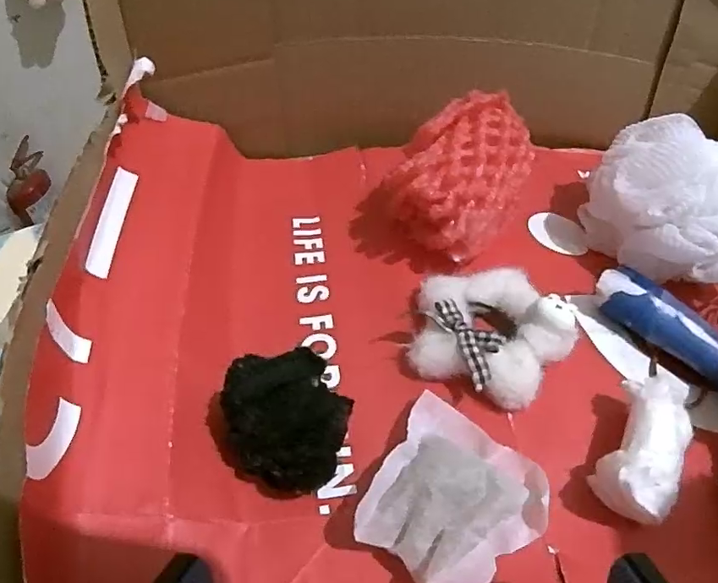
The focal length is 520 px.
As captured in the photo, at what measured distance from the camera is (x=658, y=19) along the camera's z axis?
0.225 metres

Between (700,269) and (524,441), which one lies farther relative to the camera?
(700,269)

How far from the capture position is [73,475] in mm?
128

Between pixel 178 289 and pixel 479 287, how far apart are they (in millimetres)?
112

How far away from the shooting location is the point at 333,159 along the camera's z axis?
278 mm

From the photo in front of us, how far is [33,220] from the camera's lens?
3.772ft

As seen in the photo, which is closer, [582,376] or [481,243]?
[582,376]

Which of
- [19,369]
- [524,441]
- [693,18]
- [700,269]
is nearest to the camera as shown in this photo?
[19,369]

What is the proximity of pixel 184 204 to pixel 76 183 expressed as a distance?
57 millimetres

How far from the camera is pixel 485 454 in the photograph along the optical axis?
147 millimetres

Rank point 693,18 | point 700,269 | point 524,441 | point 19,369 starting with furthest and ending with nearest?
point 693,18 > point 700,269 > point 524,441 > point 19,369

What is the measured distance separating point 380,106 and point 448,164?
0.089 m

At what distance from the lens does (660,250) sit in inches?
7.52

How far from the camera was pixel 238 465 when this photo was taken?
0.511 ft

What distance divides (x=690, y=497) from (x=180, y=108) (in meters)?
0.285

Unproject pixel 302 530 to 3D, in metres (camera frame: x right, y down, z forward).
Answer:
(-0.018, 0.071, 0.144)

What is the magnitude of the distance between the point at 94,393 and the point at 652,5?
31.2 centimetres

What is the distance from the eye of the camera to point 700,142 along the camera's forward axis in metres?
0.187

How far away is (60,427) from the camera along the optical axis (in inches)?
5.22

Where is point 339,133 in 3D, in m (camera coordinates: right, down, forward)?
(-0.012, -0.087, 0.275)

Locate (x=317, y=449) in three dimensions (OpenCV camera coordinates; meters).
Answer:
(-0.012, 0.045, 0.143)
